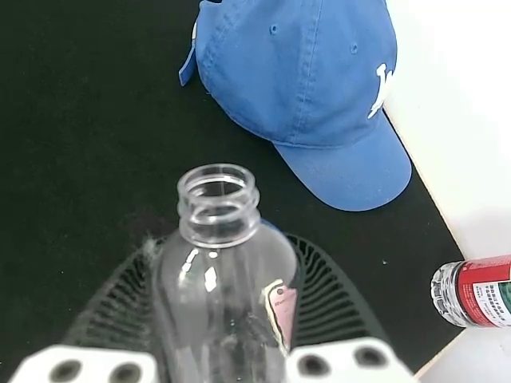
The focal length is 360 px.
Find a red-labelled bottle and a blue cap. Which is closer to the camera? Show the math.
Red-labelled bottle: pixel (470, 290), depth ≈ 31.0 cm
Blue cap: pixel (311, 88), depth ≈ 27.8 cm
Comparison: 27.8 < 31.0
Answer: blue cap
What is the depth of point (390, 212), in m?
0.360
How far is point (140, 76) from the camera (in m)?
0.307
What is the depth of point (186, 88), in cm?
31.9
